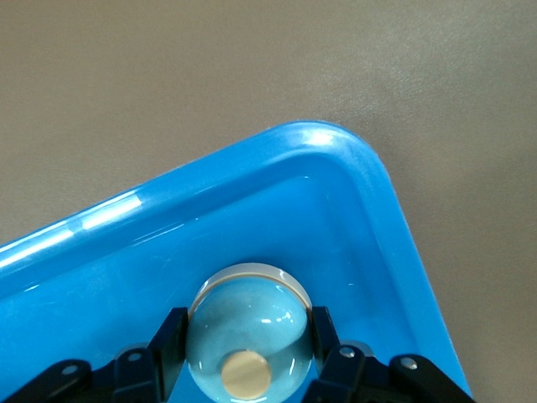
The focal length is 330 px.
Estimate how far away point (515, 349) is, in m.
0.175
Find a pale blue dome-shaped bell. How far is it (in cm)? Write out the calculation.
Position in the image: (248, 337)
Opposite edges: (188, 333), (310, 333)
Apparent span = 310 - 188 = 122 px
Actual span ≈ 5.2 cm
Distance = focal length × actual span / apparent span = 330 × 5.2 / 122 = 14.1 cm
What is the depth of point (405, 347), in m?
0.156
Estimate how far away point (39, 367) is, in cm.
18.2
